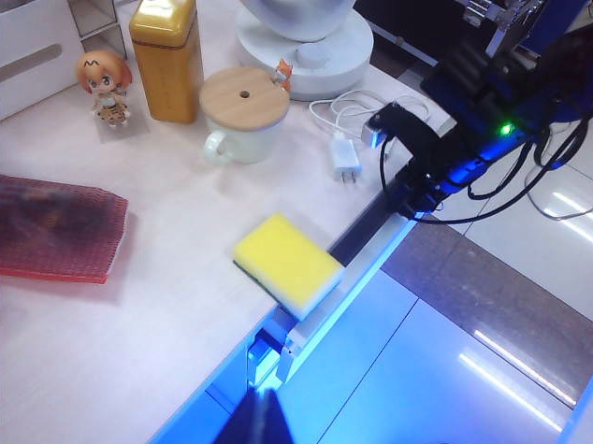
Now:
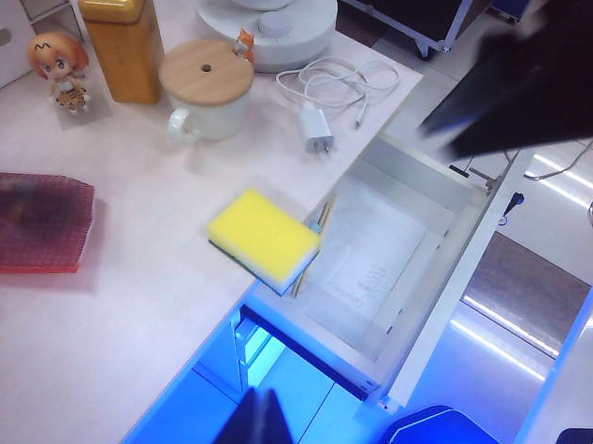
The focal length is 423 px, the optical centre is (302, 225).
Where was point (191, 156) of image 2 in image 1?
[221, 177]
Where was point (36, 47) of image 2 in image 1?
[86, 63]
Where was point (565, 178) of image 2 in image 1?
[587, 220]
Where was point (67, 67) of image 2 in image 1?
[112, 84]
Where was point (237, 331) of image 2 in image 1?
[250, 351]
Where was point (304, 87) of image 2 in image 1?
[335, 117]
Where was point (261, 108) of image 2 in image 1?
[292, 135]
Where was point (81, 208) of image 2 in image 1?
[114, 221]
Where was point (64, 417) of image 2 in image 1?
[80, 426]
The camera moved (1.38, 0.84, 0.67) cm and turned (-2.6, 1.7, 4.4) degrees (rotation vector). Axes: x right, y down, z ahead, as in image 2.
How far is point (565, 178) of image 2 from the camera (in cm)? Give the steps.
Match in image 1: (587, 220)
Lens distortion: small
With the camera's turn undone = (587, 220) rotated by (2.6, -1.7, -4.4) degrees = (568, 180)
Parallax in x = 568 - 565 = 3 px, too small to triangulate
Estimated depth ≈ 160.9 cm
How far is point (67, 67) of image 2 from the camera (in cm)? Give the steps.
Match in image 1: (112, 84)
Lens distortion: small
With the camera's turn undone = (112, 84) rotated by (2.6, -1.7, -4.4) degrees = (82, 76)
Parallax in x = 82 - 67 = 15 px
Pixels from centre = 82 - 302 = -220 px
Depth = (focal length · move right - pixels from centre · move ahead) / parallax = (423 · 1.38 - (-220) · 0.67) / 15 = (583.74 - (-147.4)) / 15 = 731.14 / 15 = 48.7 cm
